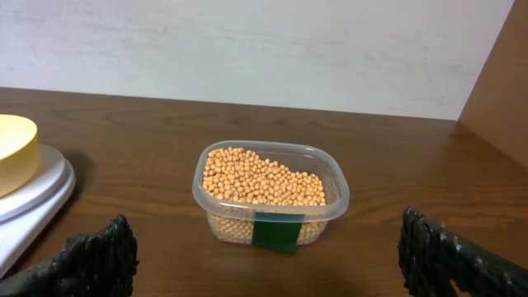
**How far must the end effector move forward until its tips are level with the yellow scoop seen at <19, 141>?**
19cm

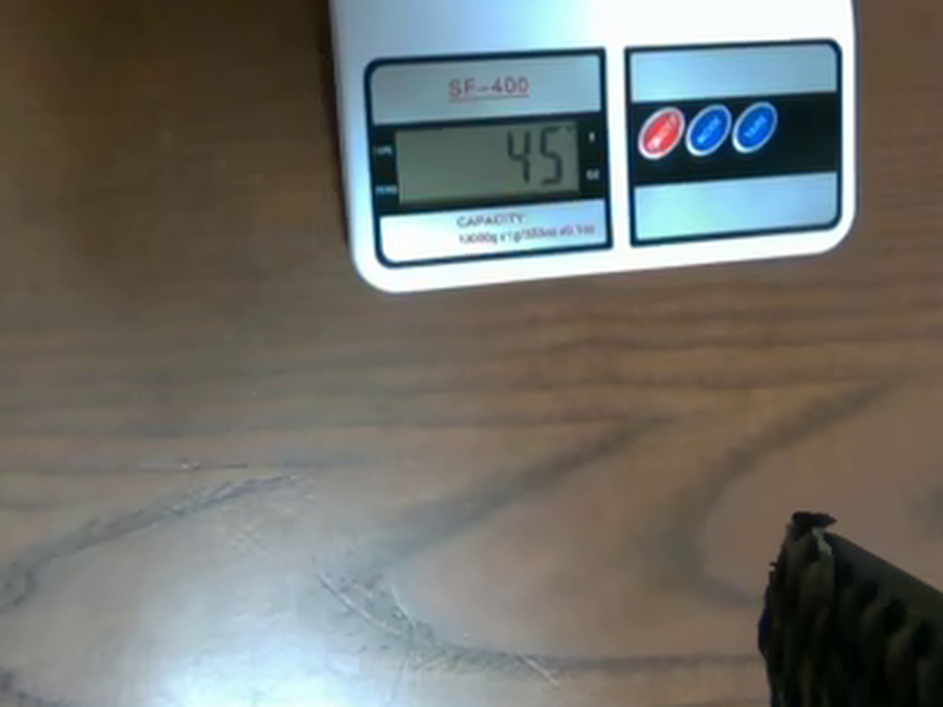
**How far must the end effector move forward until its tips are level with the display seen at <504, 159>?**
16cm

